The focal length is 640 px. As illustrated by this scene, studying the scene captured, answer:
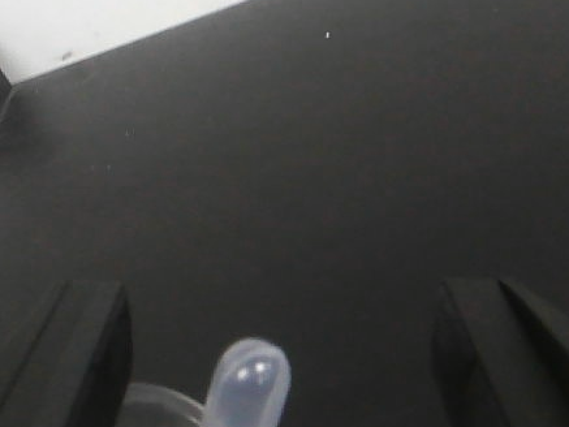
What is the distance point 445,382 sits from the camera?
0.107m

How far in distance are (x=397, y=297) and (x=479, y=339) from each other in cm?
17.7

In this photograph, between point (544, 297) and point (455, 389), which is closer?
point (455, 389)

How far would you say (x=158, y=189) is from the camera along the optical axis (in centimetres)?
39.0

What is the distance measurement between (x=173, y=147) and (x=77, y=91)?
16.3 centimetres

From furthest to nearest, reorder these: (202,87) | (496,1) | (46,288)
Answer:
(202,87) > (496,1) > (46,288)

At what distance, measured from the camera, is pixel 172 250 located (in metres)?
0.343

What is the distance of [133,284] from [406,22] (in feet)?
0.870

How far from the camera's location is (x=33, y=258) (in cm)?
37.7

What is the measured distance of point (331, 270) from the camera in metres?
0.296

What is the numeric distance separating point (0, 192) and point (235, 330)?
0.804ft

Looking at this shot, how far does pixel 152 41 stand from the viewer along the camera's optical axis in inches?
22.29

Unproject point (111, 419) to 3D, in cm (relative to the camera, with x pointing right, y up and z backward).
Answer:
(-2.7, -3.2, -10.5)

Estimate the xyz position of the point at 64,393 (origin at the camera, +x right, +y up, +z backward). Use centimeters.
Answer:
(-2.9, -2.3, -8.6)

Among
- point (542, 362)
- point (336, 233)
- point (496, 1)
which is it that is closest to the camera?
point (542, 362)

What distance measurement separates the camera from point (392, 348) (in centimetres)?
25.4

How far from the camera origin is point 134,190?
0.396m

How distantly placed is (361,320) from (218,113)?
0.709 feet

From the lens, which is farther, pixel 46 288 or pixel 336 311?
pixel 46 288

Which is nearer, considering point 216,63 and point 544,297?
point 544,297

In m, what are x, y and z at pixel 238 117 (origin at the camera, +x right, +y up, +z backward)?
(-0.030, 0.064, -0.423)

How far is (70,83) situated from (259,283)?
13.15 inches

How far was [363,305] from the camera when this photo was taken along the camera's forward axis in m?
0.275
